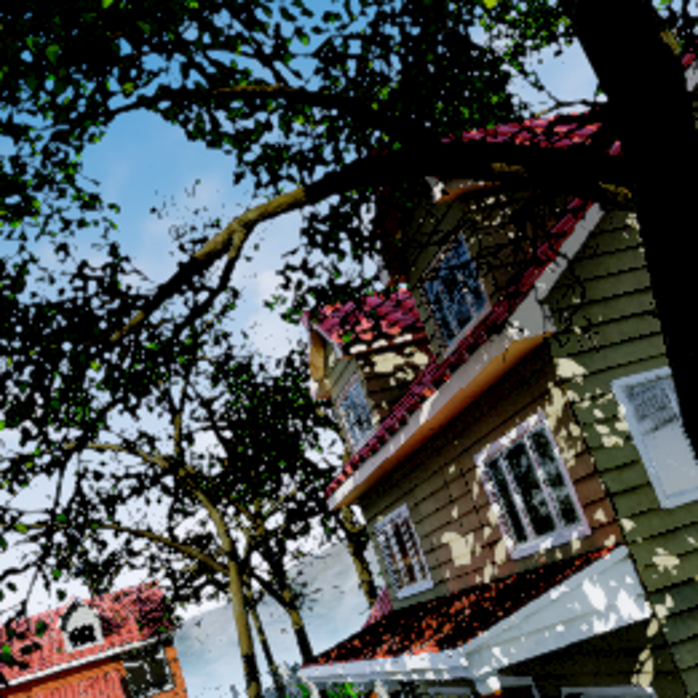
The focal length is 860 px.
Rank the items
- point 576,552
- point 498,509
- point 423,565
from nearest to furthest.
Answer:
point 576,552, point 498,509, point 423,565

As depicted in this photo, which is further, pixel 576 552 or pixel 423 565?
pixel 423 565

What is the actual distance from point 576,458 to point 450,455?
3.04 meters

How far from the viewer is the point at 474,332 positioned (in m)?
10.1

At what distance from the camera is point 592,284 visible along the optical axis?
9.56 m

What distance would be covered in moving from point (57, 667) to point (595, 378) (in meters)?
38.6

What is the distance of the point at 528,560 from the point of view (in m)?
10.4

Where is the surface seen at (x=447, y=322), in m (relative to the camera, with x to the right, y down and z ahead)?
(1.22, -0.28, 11.27)

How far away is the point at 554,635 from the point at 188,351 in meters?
23.7

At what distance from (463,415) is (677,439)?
9.41 ft

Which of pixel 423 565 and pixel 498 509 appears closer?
pixel 498 509

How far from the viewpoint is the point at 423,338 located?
1507 cm

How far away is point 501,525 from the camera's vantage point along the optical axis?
10.9 meters

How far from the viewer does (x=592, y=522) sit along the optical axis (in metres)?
8.99

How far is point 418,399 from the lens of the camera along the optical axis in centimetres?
1115

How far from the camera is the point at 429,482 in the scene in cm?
1284

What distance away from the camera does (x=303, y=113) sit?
11793 millimetres

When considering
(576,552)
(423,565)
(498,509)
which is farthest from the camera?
(423,565)

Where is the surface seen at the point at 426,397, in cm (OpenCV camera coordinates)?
(102, 73, 1196)

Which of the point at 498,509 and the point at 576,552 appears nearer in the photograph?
the point at 576,552

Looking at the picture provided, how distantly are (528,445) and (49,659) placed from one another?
38020 mm

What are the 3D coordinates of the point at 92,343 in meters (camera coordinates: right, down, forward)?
(-2.14, -0.01, 6.92)

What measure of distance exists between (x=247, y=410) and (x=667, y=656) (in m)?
24.7
